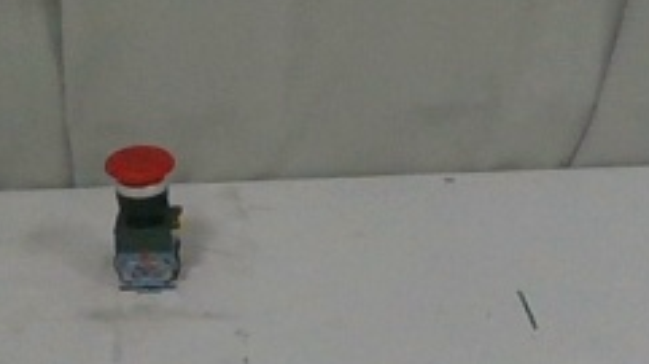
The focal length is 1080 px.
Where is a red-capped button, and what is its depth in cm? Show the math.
Position in the image: (135, 168)
Opposite edges: (106, 167), (173, 167)
Apparent size = 173 - 106 = 67 px
True size ≈ 3.6 cm
Distance from the camera = focal length * true size / apparent size = 1080 * 3.6 / 67 = 58.0 cm
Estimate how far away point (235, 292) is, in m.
0.605
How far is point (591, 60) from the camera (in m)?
0.666
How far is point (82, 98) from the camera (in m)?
0.668
